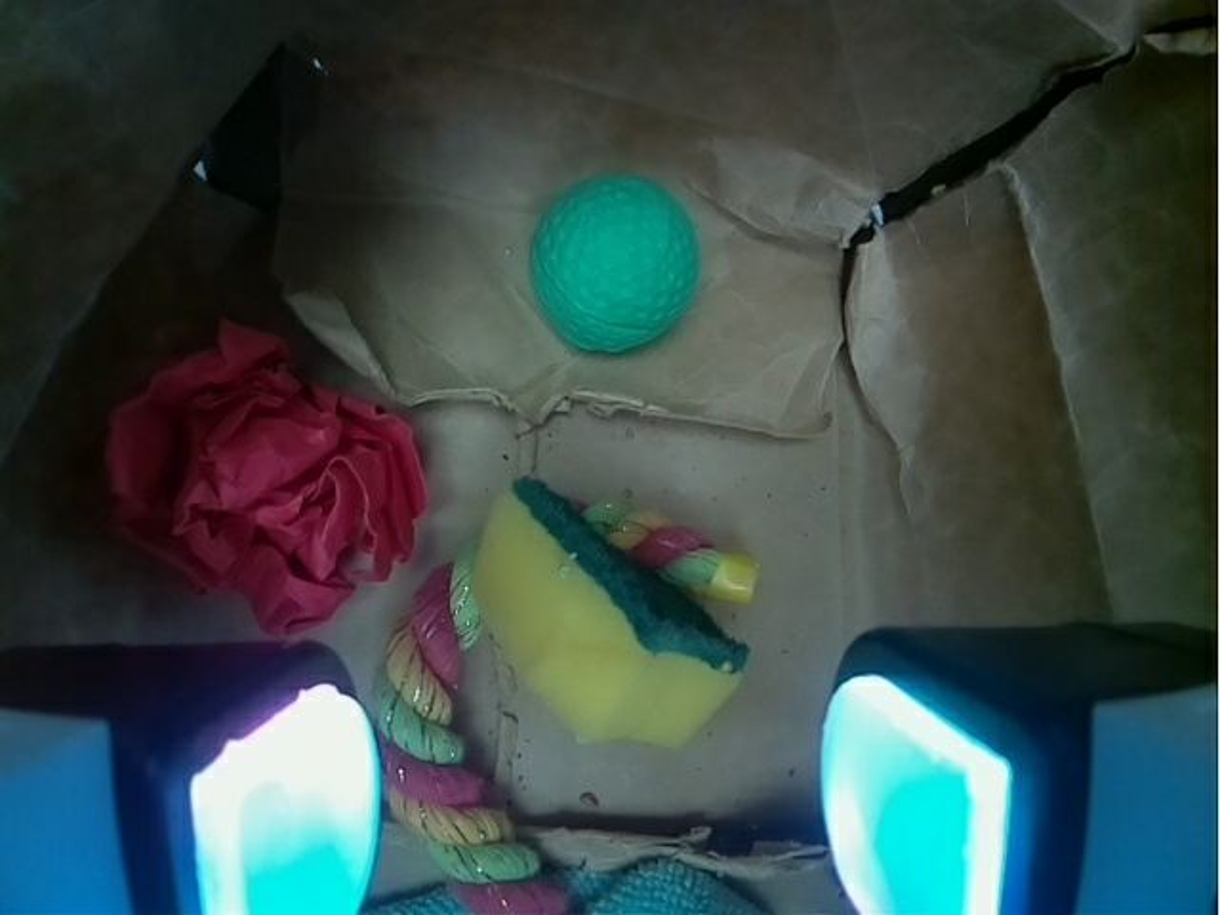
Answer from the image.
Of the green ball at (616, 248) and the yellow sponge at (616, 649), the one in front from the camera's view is the yellow sponge.
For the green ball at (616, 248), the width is 3.8 cm.
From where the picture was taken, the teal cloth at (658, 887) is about 13.7 cm away.
